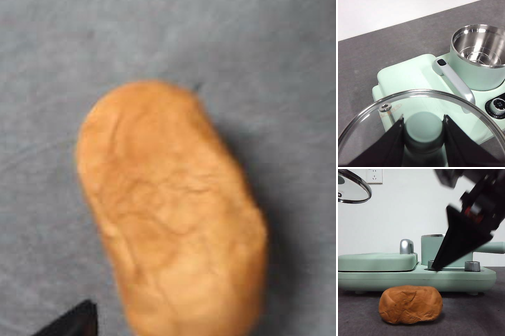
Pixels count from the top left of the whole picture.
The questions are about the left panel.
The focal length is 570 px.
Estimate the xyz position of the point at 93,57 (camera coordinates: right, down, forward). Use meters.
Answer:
(-0.030, -0.045, 0.239)

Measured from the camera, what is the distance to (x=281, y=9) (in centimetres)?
24.0

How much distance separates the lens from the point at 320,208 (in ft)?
0.68

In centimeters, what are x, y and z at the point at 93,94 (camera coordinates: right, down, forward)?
(-3.0, -3.0, 23.3)

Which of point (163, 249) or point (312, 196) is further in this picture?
point (312, 196)

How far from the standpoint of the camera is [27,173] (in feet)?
0.74

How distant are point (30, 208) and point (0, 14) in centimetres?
8.7

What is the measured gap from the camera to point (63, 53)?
0.790ft

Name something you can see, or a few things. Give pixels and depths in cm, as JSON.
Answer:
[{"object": "potato", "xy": [171, 219], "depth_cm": 16.6}]

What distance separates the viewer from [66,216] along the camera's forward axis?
0.22 metres

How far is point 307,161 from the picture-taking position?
0.21 m

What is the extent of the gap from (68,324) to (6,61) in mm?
158

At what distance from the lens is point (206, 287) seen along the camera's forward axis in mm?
158

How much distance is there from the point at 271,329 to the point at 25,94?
13.2cm

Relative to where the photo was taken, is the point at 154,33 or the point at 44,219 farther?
the point at 154,33

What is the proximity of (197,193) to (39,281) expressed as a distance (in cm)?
7.6

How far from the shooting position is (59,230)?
215 millimetres
